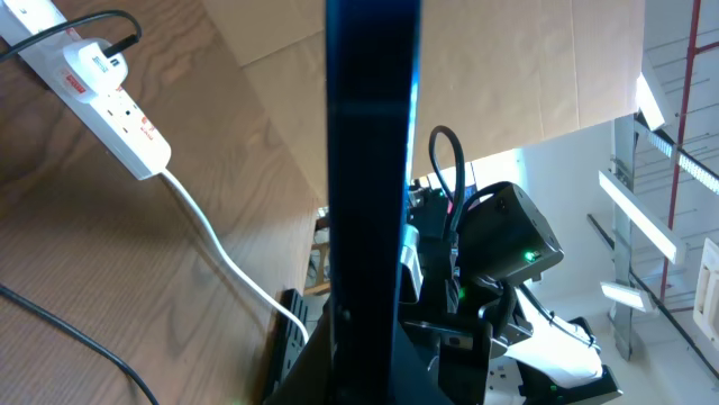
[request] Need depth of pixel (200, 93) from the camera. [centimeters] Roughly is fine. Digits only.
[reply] 61
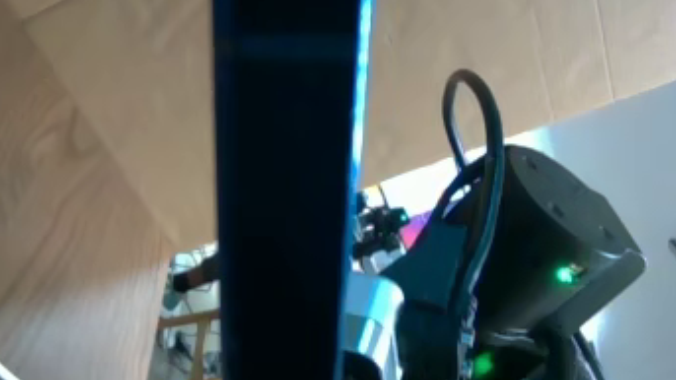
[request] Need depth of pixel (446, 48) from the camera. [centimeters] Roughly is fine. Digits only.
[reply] 82
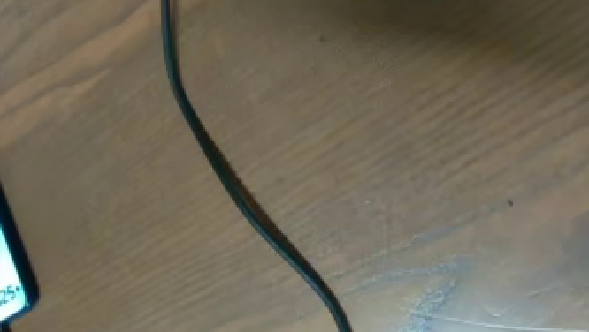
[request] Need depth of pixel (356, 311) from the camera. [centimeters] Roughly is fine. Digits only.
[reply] 27
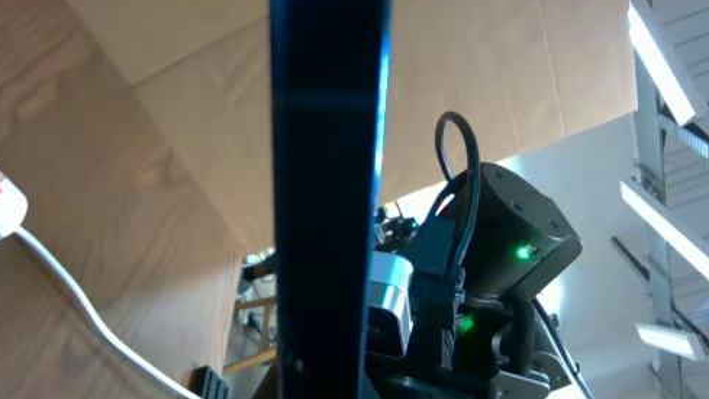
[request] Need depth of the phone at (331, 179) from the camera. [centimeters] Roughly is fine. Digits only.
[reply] 5
